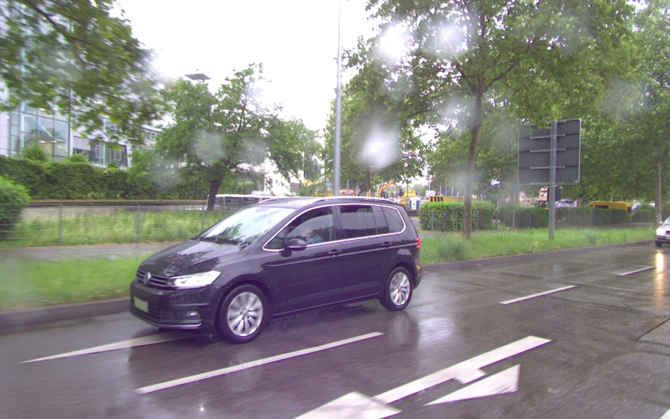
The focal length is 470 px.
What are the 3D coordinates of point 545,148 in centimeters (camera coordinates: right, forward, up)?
(931, 2179, 262)

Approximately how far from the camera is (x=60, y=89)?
8828 mm

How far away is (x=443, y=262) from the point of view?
1230 cm

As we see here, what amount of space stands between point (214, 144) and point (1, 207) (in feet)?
38.9

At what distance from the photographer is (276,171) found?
84.2 ft

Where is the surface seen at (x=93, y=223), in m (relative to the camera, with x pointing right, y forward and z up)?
(-9.01, 16.95, -0.50)

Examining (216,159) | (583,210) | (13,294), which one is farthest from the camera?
(583,210)

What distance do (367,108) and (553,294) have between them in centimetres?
1014

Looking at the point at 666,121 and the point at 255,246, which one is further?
the point at 666,121

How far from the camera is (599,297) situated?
8590 mm

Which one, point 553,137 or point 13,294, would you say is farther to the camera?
point 553,137

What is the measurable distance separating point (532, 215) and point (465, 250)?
26604mm

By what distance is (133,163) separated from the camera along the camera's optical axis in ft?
91.5

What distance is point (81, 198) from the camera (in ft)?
82.5

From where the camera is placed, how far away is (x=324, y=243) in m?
6.08

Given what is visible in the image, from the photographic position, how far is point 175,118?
91.9 feet

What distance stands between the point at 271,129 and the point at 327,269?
67.5 feet

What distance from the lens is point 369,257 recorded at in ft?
21.8

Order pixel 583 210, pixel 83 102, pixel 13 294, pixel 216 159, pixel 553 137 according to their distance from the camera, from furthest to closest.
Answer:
pixel 583 210, pixel 216 159, pixel 553 137, pixel 83 102, pixel 13 294

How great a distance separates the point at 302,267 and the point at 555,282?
6.81 meters

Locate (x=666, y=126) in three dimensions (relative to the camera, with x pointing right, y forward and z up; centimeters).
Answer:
(2166, 3276, 524)

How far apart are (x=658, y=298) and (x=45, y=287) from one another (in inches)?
396

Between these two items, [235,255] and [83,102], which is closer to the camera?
[235,255]
